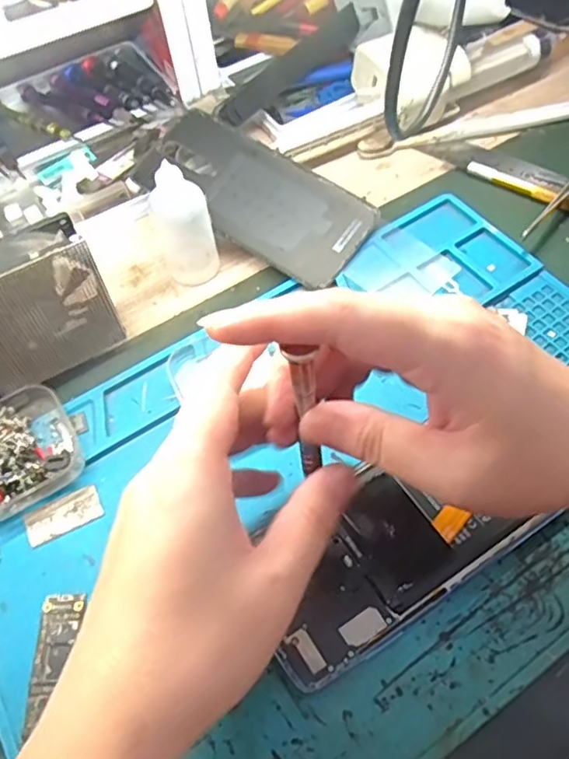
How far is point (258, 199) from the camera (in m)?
0.401
